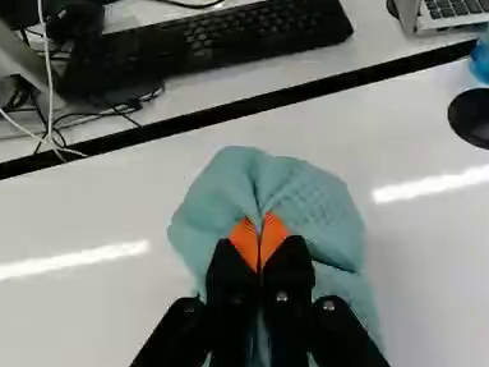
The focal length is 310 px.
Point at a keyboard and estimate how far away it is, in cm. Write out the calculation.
Position in the image: (121, 60)
Opposite edges: (60, 80), (341, 8)
Span in pixels = sqrt((341 - 60)**2 + (80 - 8)**2) = 290 px
True span ~ 43.7 cm
Depth = focal length * true span / span in pixels = 310 * 43.7 / 290 = 46.7 cm
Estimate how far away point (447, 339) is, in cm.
27.4
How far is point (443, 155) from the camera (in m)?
0.35
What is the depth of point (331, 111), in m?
0.41
